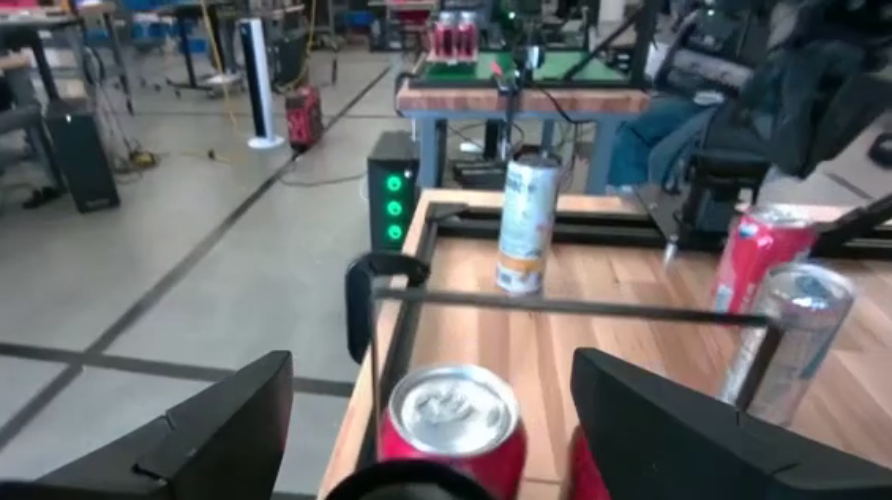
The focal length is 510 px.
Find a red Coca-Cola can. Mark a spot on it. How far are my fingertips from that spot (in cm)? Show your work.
Where the fingertips would meet: at (437, 374), depth: about 11.0 cm
Red Coca-Cola can: at (452, 423), depth: about 21.0 cm
Ahead = object depth - fingertip depth = 21.0 - 11.0 = 10.0 cm
Right of the fingertips: about 1.5 cm
Down from the fingertips: about 3.8 cm
Distance = sqrt(ahead^2 + right^2 + down^2) = sqrt(10.0^2 + 1.5^2 + 3.8^2) = 10.8 cm
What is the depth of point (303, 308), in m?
2.157
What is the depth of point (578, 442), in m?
0.205
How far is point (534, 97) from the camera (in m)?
1.591
